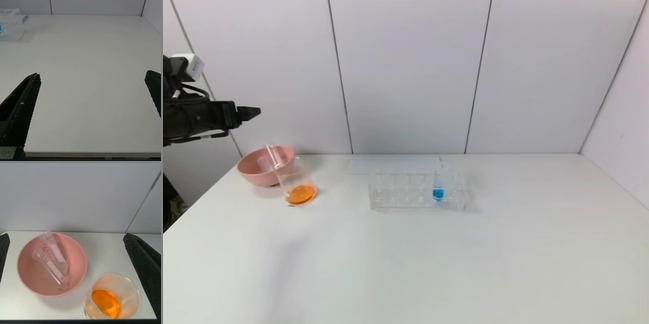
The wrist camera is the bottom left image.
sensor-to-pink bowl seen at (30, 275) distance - 33cm
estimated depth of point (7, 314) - 31cm
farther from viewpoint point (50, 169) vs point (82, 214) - point (82, 214)
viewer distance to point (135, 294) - 26cm
